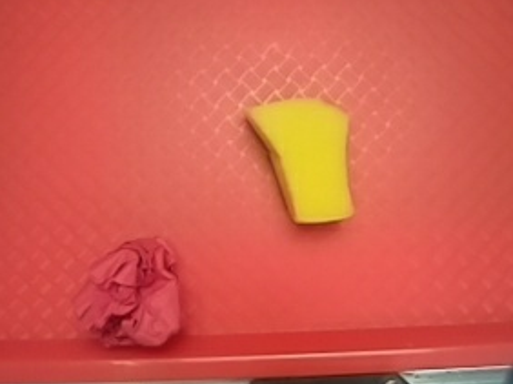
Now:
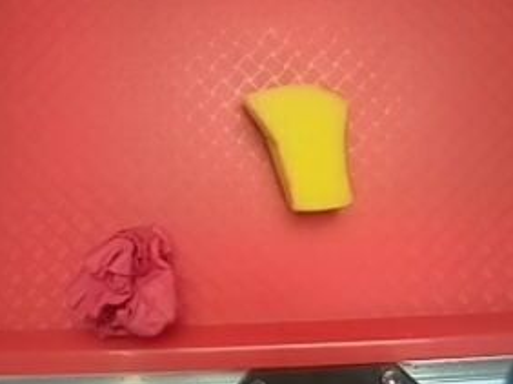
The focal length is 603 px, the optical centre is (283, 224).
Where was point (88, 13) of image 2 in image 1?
[94, 28]
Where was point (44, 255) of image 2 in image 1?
[50, 266]
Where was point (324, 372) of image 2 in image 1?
[326, 381]
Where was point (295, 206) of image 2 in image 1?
[298, 218]
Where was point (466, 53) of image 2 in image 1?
[466, 67]
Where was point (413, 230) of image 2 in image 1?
[414, 241]
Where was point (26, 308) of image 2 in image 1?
[32, 318]
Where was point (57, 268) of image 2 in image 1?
[62, 278]
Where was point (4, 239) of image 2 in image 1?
[10, 250]
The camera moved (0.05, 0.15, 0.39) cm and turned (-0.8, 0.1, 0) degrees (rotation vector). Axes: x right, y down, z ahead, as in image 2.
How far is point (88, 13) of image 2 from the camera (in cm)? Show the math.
In image 1: (94, 28)
Lens distortion: small
Corrected for the turn = (94, 28) rotated by (0.8, -0.1, 0) degrees = (92, 19)
Parallax in y = 19 − 13 = 6 px, too small to triangulate
Depth ≈ 28.7 cm
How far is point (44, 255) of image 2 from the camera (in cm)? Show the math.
In image 1: (50, 266)
Lens distortion: small
Corrected for the turn = (50, 266) rotated by (0.8, -0.1, 0) degrees = (49, 258)
Parallax in x = 49 − 44 = 5 px, too small to triangulate
Depth ≈ 28.2 cm
